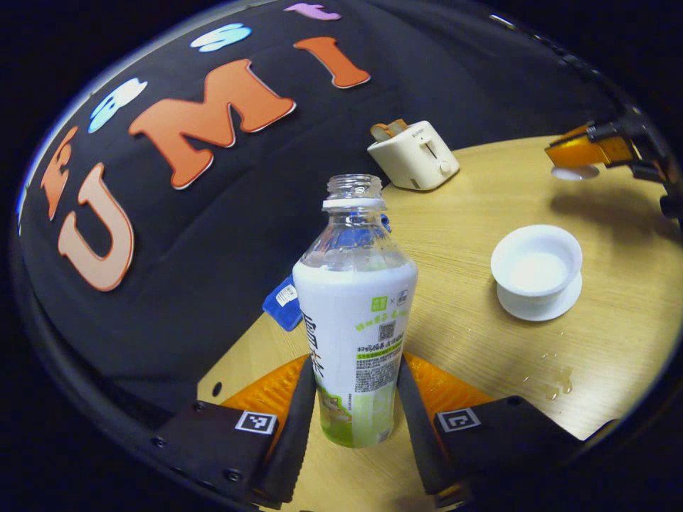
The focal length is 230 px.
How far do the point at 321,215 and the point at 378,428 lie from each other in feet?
1.75

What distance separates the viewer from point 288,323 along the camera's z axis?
0.42 m

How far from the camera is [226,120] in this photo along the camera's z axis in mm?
401

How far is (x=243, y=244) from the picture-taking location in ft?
1.67

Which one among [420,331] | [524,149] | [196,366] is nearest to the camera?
[420,331]

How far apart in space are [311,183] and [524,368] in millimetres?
572

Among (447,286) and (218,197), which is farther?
(218,197)

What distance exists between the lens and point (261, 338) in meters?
0.46

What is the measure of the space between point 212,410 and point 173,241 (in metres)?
0.52

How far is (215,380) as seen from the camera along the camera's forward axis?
443mm

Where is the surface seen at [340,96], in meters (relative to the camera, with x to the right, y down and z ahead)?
(-0.009, -0.480, 0.461)

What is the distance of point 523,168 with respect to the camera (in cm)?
31.8

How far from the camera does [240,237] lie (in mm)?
501

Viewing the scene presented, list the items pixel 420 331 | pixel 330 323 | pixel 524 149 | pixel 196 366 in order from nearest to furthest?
1. pixel 330 323
2. pixel 420 331
3. pixel 524 149
4. pixel 196 366

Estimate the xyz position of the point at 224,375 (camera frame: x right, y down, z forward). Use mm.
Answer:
(-292, 330, 432)

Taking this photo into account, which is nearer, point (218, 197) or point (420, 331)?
point (420, 331)

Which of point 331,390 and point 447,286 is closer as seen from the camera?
point 331,390

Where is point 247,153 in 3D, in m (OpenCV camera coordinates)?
(-0.222, -0.275, 0.454)

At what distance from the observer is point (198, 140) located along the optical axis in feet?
1.28

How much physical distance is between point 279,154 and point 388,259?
1.697 feet

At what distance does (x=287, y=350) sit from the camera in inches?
14.52

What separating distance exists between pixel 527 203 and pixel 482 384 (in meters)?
0.31

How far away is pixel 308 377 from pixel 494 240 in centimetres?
29.6
